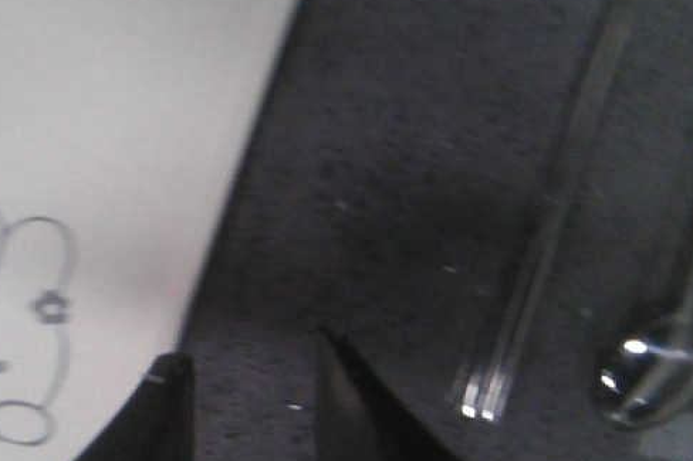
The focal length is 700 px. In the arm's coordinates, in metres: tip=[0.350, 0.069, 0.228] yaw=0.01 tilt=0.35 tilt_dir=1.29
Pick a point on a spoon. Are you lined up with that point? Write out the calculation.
Spoon: pixel (651, 376)
Spot straight below the gripper: (225, 301)
Gap right in the picture ≈ 0.152 m
Gap up in the picture ≈ -0.034 m
Picture right, in the arm's axes = (cos(yaw), sin(yaw)) = (cos(0.01), sin(0.01)) = (1.000, 0.010)
Picture up, in the arm's axes = (-sin(yaw), cos(yaw)) = (-0.010, 1.000)
Move = gap right × picture right + gap up × picture up = 0.152 × (1.000, 0.010) + (-0.034) × (-0.010, 1.000) = (0.152, -0.032) m
Goal = tip + move = (0.350, 0.069) + (0.152, -0.032) = (0.502, 0.037) m
Length of the move = √(0.152² + (-0.032)²) = 0.155 m
Lined up (within 0.02 m)? 0.155 ≥ 0.02, so no
